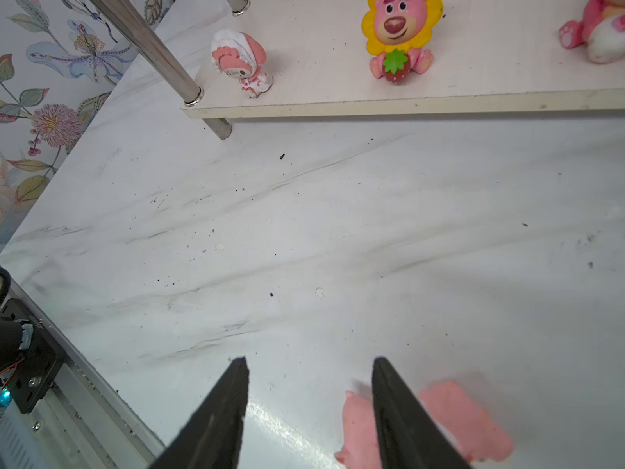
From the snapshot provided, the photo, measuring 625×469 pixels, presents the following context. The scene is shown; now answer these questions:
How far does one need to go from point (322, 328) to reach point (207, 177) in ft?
0.834

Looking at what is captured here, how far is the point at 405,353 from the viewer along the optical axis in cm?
21.0

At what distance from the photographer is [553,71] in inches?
6.90

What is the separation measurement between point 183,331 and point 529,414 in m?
0.302

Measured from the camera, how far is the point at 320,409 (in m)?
0.217

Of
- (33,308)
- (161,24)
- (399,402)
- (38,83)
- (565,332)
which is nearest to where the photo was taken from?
(399,402)

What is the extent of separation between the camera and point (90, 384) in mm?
310

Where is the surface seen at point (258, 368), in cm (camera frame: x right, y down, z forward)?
(-5.1, 11.5, 24.7)

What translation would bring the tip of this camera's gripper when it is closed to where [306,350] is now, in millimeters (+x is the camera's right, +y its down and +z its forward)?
(-3, 49, 140)

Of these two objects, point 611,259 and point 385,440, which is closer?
point 385,440

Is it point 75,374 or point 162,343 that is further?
point 75,374

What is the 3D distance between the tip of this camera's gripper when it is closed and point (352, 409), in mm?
117

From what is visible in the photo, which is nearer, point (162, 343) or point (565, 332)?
point (565, 332)

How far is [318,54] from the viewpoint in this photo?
0.268 meters

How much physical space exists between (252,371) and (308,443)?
71 millimetres

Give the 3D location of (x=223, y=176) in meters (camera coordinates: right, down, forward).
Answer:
(-0.123, -0.075, 0.353)

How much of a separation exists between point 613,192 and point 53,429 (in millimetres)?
583

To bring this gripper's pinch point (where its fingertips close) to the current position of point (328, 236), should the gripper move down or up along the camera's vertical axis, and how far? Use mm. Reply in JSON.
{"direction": "up", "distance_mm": 45}

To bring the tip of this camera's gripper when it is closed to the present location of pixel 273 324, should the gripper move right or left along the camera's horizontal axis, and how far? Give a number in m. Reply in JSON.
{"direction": "left", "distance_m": 0.035}

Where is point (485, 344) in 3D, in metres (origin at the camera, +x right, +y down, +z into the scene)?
(0.124, 0.073, 0.194)

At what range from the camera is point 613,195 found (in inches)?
7.73

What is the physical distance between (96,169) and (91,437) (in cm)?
41.8

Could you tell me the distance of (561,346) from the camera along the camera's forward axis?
18.0 centimetres

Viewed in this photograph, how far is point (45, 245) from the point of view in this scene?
45.4 cm

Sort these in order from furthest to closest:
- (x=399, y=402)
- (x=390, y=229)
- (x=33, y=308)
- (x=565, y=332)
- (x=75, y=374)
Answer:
(x=33, y=308)
(x=75, y=374)
(x=390, y=229)
(x=565, y=332)
(x=399, y=402)

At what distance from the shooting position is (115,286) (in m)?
0.353

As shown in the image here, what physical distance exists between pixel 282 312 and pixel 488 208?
20.2 centimetres
